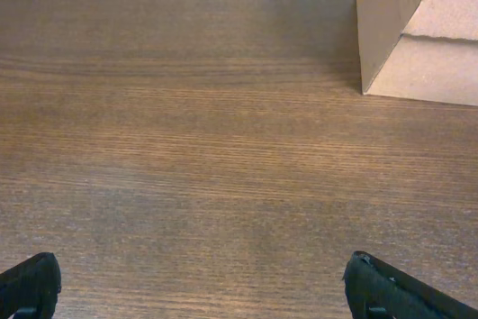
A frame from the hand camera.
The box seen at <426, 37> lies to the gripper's right.
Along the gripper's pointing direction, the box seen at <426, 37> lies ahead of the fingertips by 13 centimeters.
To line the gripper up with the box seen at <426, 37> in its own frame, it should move 14 centimeters right and 6 centimeters up.
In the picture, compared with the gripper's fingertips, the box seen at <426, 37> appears higher.
